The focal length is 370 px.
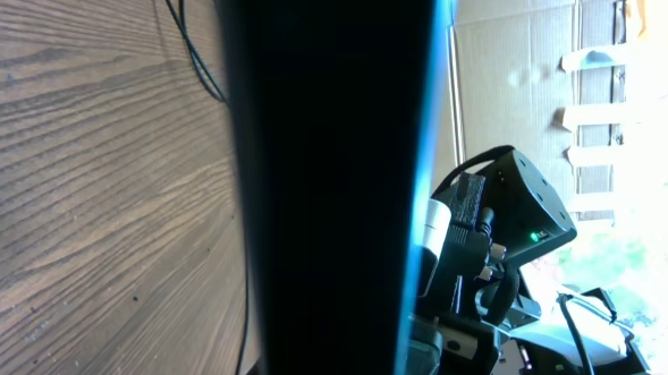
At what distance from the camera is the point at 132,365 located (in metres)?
0.267

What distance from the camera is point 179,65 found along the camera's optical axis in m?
0.403

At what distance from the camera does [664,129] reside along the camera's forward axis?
95.6 cm

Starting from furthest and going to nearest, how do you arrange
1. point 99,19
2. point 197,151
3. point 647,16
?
point 647,16 > point 197,151 > point 99,19

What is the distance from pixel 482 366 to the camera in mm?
173

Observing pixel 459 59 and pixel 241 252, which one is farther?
pixel 459 59

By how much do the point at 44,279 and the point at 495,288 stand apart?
0.861ft

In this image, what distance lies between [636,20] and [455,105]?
459 mm

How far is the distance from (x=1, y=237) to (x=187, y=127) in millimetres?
231

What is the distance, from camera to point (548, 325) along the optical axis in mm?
303

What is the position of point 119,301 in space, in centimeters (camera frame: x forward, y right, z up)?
(26.3, -15.4, -8.2)

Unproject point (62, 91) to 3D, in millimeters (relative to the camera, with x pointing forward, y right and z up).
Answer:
(239, -178, 63)

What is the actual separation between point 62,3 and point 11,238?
6.44 inches

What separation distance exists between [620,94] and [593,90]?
7.0 cm

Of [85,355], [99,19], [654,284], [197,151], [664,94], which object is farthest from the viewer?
[654,284]

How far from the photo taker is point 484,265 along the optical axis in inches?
5.96

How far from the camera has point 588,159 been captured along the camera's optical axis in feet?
3.264

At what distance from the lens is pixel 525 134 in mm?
988

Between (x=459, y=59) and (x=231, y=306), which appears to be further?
(x=459, y=59)

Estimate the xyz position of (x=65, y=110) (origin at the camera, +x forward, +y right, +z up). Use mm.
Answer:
(239, -176, 50)

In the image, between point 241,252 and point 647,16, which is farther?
point 647,16

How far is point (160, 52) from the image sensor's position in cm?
36.6

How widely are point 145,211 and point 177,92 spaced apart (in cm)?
14.5
